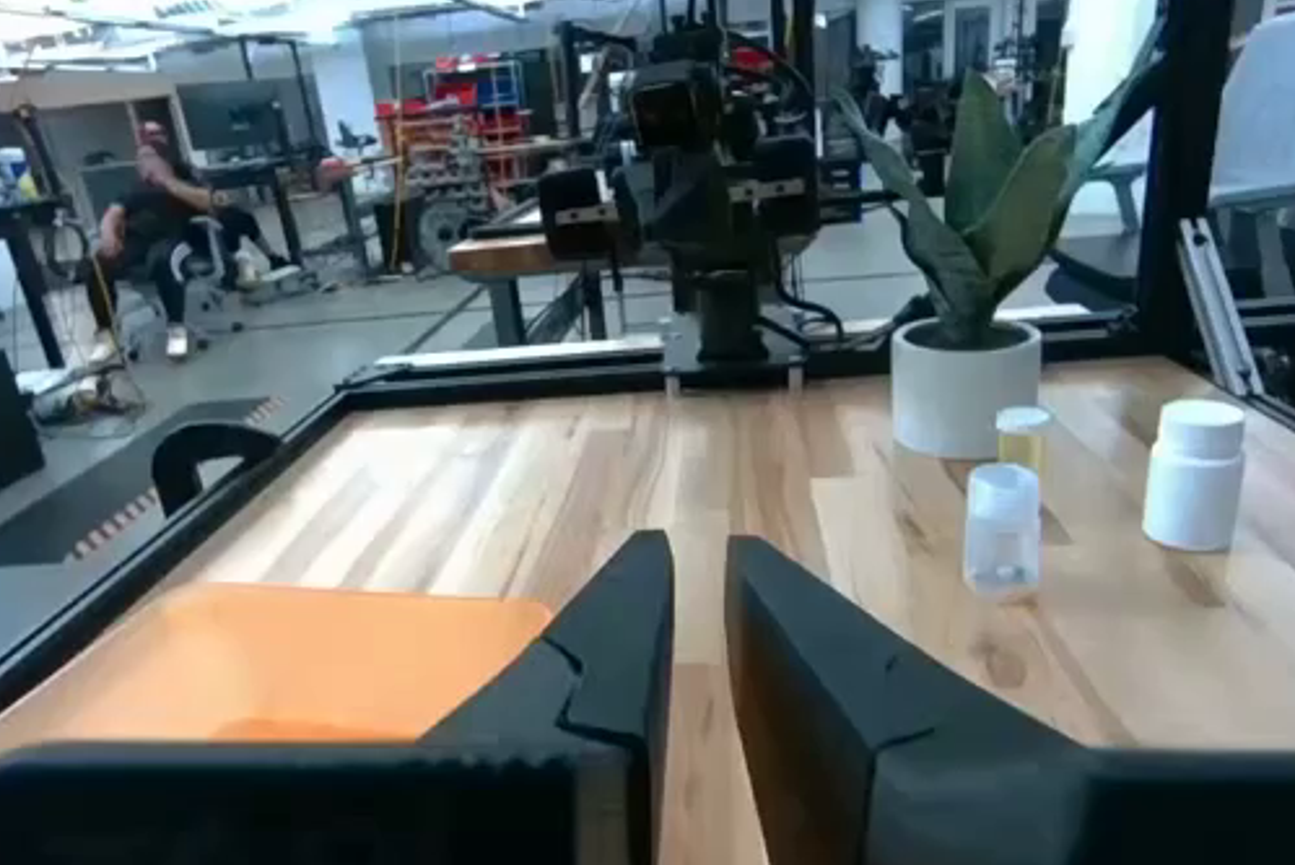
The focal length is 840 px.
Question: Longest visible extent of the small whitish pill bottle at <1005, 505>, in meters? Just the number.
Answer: 0.068

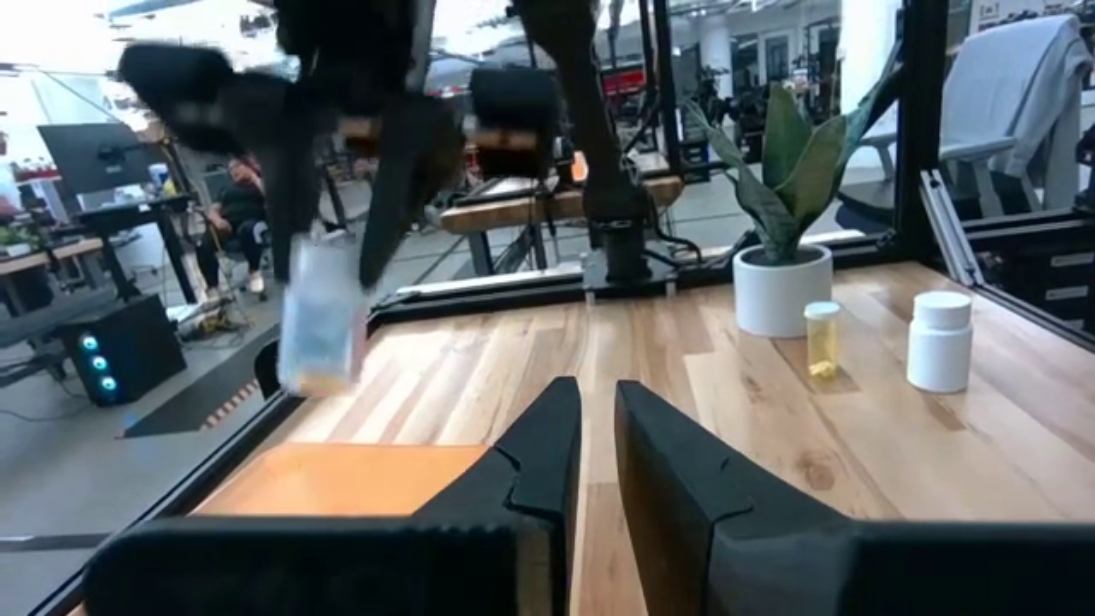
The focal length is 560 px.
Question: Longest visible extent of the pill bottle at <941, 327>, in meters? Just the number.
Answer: 0.079

